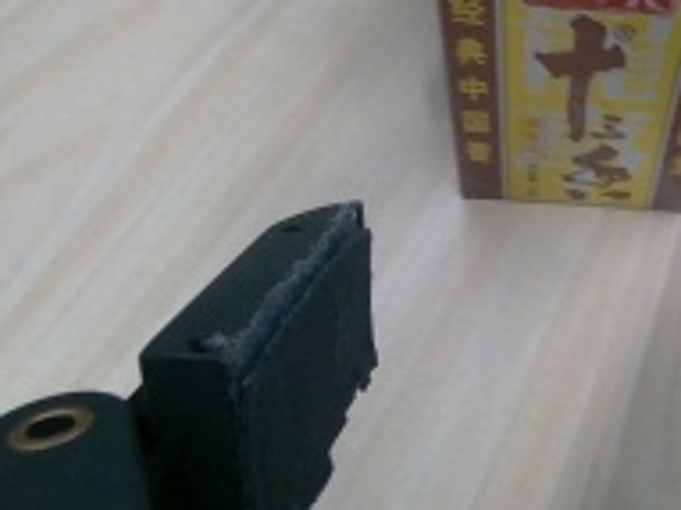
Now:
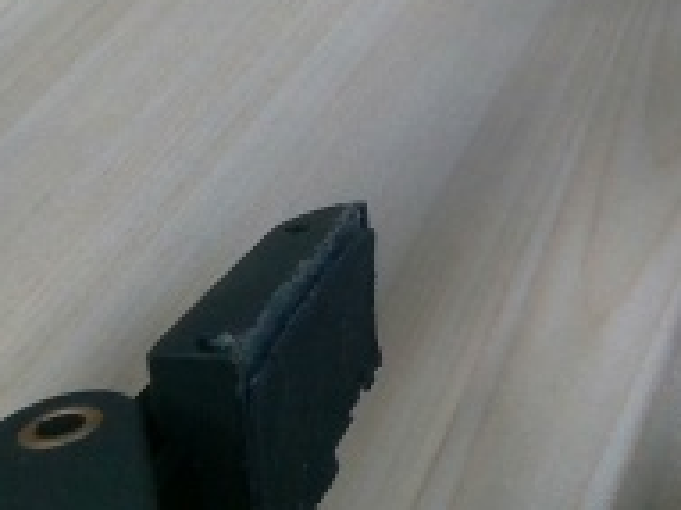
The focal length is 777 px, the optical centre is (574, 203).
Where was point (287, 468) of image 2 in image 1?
on the gripper
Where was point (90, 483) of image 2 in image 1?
on the gripper
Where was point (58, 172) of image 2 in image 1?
hidden
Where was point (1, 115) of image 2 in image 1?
[162, 286]
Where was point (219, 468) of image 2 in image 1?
on the gripper
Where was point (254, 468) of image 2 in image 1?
on the gripper
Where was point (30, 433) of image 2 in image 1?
on the gripper
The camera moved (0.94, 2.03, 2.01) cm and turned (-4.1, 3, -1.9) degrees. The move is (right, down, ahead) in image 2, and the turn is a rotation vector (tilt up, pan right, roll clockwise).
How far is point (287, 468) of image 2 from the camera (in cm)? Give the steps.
In image 1: it moves with the camera, so can't triangulate
Estimated depth ≈ 7.4 cm
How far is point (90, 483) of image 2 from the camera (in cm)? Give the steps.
In image 1: it moves with the camera, so can't triangulate
Estimated depth ≈ 5.9 cm
